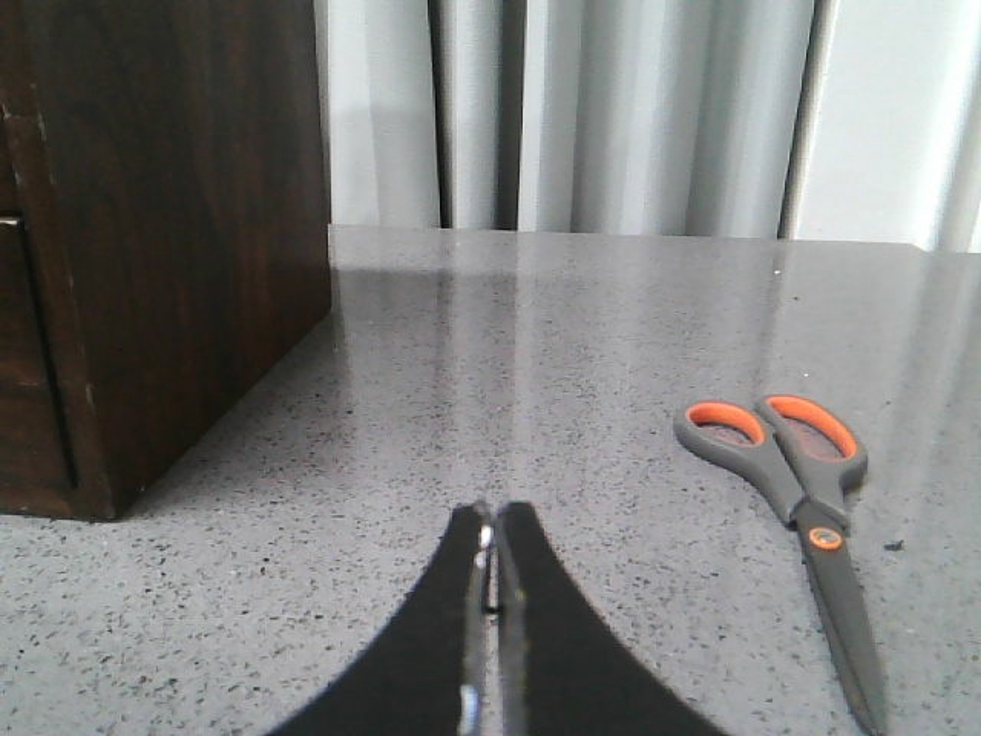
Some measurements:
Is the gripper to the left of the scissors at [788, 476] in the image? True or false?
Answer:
true
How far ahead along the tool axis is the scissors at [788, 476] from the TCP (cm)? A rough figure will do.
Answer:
approximately 17cm
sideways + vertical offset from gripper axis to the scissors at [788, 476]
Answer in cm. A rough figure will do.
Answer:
right by 12cm, down by 8cm
